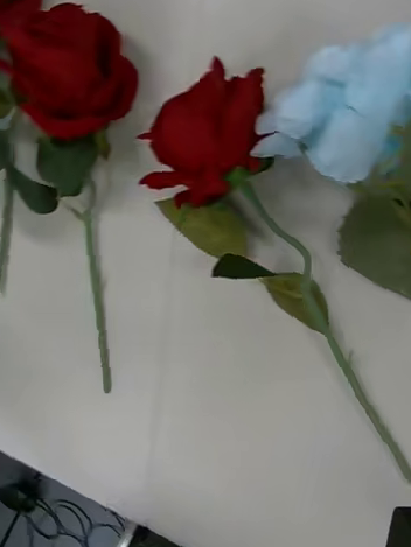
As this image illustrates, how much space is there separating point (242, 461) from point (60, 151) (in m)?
0.291

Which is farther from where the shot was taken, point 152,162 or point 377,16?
point 152,162

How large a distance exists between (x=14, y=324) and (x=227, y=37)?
33.0cm

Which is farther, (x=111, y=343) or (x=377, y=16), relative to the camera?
(x=111, y=343)

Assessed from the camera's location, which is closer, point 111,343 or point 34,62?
point 34,62

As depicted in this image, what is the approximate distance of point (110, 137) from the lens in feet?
1.135

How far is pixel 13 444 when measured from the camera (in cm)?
52.1

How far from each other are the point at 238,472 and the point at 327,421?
10.2 centimetres

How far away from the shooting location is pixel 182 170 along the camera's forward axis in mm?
256

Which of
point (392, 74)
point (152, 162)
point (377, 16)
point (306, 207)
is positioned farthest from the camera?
point (152, 162)

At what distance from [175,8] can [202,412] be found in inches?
12.01

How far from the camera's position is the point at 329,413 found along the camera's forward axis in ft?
1.130

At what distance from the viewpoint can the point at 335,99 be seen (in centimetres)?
21.7

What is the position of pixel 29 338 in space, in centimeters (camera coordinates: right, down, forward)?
(-17.8, 6.6, 45.2)

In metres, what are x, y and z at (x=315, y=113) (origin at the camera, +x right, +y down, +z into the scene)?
(0.051, -0.075, 0.221)

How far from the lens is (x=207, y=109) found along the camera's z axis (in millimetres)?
241

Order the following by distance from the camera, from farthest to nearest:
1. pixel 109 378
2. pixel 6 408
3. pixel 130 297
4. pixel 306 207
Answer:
pixel 6 408, pixel 109 378, pixel 130 297, pixel 306 207

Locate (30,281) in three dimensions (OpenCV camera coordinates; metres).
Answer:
(-0.166, 0.008, 0.426)

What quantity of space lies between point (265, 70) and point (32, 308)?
0.299 metres

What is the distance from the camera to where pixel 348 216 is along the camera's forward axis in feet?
0.972

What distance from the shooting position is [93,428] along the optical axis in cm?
45.4

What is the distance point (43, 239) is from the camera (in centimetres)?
40.3

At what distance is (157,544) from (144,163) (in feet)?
1.667
